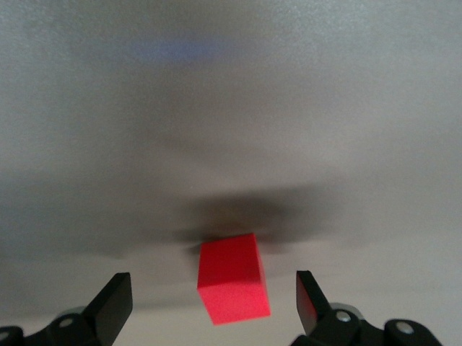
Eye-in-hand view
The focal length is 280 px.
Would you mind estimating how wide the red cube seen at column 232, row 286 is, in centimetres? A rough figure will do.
4 centimetres

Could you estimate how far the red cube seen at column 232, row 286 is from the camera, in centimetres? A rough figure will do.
15 centimetres

